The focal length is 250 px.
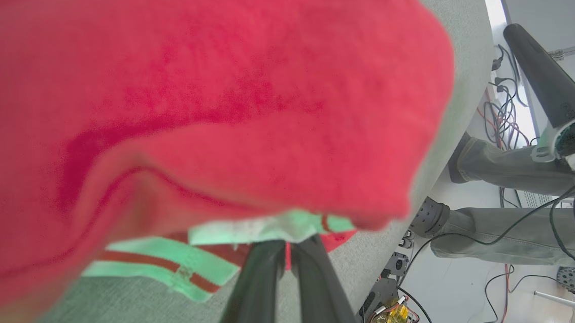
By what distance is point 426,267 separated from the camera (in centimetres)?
81.3

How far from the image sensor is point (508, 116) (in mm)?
1167

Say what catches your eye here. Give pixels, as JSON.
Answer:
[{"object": "garment", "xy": [210, 113]}]

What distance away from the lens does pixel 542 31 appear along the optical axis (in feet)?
3.57

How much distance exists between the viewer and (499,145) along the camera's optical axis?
43.99 inches

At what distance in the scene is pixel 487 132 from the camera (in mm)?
1073

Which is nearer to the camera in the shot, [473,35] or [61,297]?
[61,297]

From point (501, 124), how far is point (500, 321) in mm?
965

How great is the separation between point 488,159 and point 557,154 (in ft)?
2.36

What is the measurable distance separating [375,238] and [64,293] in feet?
0.67

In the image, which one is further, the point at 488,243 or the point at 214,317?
the point at 488,243

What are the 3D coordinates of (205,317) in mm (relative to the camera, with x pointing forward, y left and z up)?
(121, 40, -77)

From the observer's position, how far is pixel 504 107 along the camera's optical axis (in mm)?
1150

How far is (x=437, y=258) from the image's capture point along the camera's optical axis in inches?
33.29

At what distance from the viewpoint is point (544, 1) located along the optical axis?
101.5cm

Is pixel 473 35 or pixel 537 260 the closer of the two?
pixel 473 35

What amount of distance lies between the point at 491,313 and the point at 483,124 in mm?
883

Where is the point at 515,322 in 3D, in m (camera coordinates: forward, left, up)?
(1.233, -1.220, -0.862)
